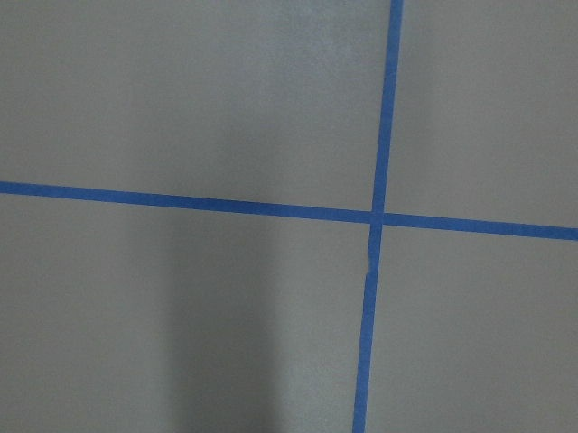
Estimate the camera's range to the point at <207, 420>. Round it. Around 0.34 metres
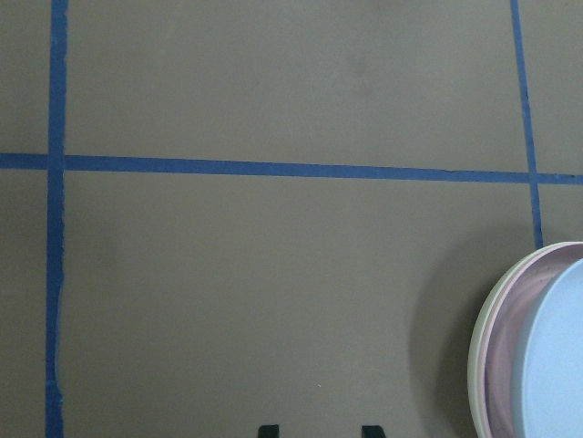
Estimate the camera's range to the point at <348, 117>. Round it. Around 0.34 metres
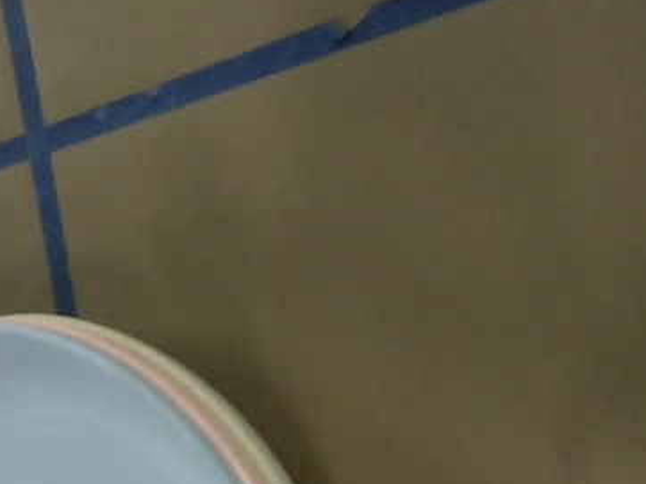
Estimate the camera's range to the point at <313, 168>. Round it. Around 0.25 metres
